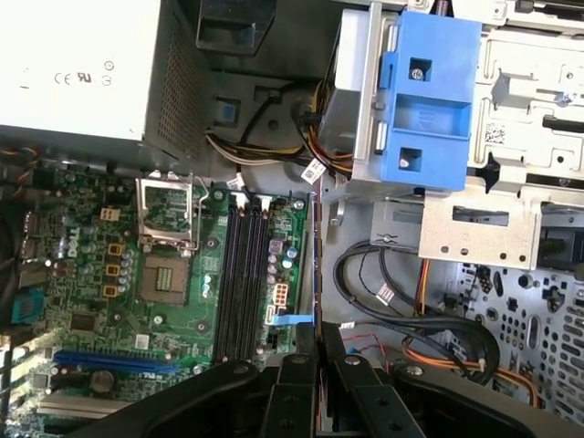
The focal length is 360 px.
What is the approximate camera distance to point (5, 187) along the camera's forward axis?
0.268 metres

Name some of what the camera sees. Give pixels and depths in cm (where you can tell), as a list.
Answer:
- blue drive bracket (430,99): 17.3 cm
- ram (316,265)

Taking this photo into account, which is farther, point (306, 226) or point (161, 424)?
point (306, 226)

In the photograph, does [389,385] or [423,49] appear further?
[423,49]

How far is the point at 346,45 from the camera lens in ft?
0.594

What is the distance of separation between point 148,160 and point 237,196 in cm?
8.4

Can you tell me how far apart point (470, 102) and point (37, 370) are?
1.291 feet

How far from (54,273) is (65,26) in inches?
8.81

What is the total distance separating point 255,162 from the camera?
32.4 centimetres

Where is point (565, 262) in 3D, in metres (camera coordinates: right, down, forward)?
(0.153, 0.022, 0.200)

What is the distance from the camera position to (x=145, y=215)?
1.038 feet

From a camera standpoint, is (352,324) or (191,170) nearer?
(191,170)

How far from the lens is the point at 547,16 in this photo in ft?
0.582

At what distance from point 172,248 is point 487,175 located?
0.252 metres

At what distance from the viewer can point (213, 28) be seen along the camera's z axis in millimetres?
182

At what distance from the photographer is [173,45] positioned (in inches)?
8.01

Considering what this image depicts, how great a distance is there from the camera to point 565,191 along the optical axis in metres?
0.183

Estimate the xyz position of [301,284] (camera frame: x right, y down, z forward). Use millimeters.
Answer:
(8, 57, 334)
